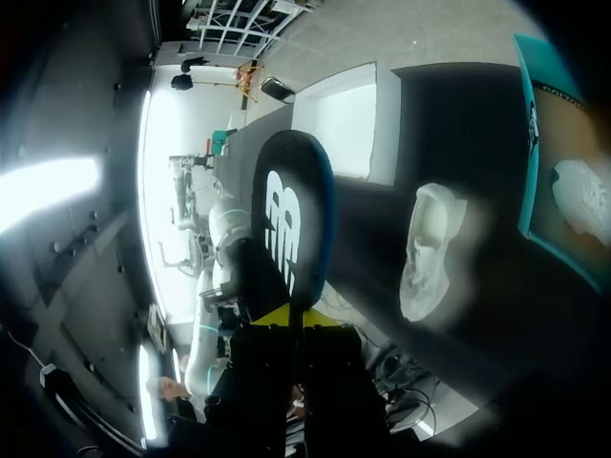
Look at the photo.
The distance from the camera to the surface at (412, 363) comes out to 929 mm.
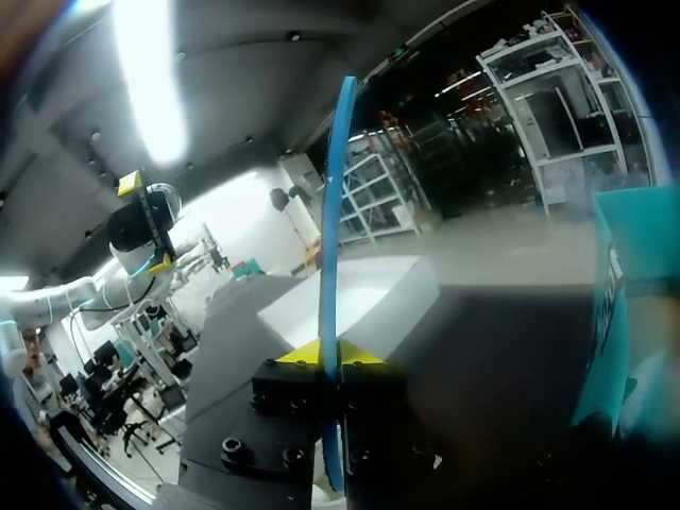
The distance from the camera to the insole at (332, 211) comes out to 88 mm.
